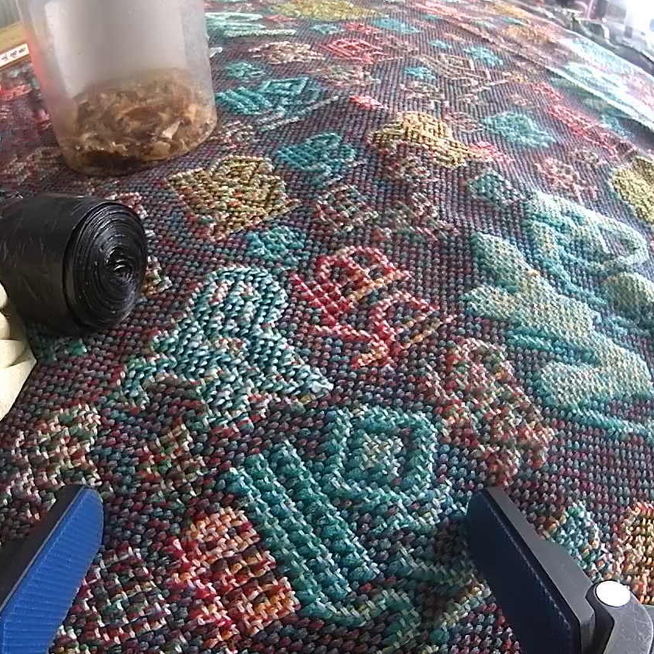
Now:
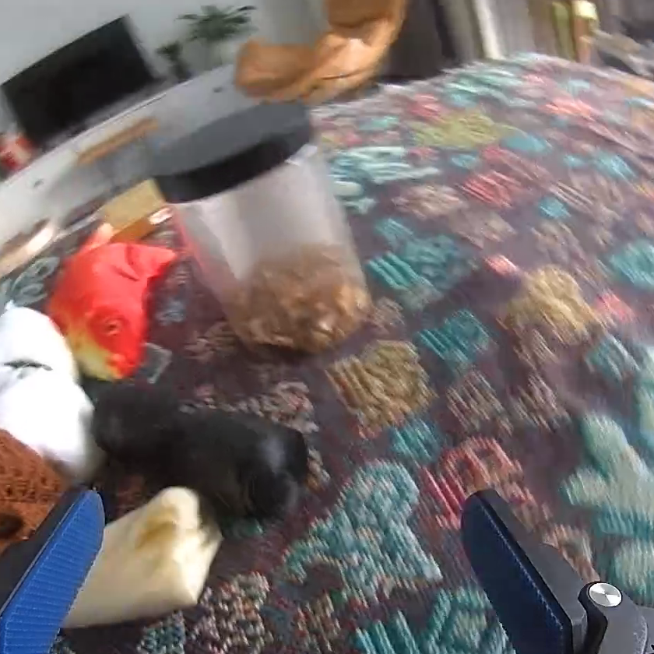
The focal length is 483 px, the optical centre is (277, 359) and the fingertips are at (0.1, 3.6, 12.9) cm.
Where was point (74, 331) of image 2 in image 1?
out of view
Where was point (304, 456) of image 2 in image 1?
[141, 256]
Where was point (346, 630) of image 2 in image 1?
[214, 468]
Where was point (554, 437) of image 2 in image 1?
[443, 247]
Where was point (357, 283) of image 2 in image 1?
[205, 102]
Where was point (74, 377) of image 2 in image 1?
out of view
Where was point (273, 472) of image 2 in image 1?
[109, 259]
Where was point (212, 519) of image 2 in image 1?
[22, 341]
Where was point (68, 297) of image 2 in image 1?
out of view
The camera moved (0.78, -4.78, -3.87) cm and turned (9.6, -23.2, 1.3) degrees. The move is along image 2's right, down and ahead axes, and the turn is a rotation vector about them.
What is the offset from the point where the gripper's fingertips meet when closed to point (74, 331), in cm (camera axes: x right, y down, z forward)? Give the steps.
In image 1: out of view, so can't triangulate
Estimated depth ≈ 29.0 cm
Right of the camera ≈ -13.0 cm
Down from the camera ≈ -1.8 cm
Offset = (right, down, depth) − fingertips = (-13.0, -1.8, 29.0) − (0.1, 3.6, 12.9) = (-13.1, -5.4, 16.1) cm
Between the fingers? no
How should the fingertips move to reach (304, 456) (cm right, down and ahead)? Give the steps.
In image 1: (141, 256)
Lens distortion: small
Without the rotation = (141, 256) rotated by (-9.6, 23.2, -1.3) degrees = (340, 342)
Disparity in y = 342 − 456 = -114 px
Pixels from centre = 342 − 359 = -17 px
Depth = (focal length × move down − pixels from centre × move ahead) / disparity = (483 × (-4.78) − (-17) × (-3.87)) / (-114) = (-2308.74 − 65.79) / (-114) = -2374.53 / (-114) = 20.8 cm
Right of the camera = (x − centre x) × depth / focal length = (304 − 277) × 20.8 / 483 = 1.2 cm
Down from the camera = (y − centre y) × depth / focal length = (456 − 359) × 20.8 / 483 = 4.2 cm
Offset = (right, down, depth) − fingertips = (1.2, 4.2, 20.8) − (0.1, 3.6, 12.9) = (1.1, 0.6, 7.9) cm
Between the fingers? no
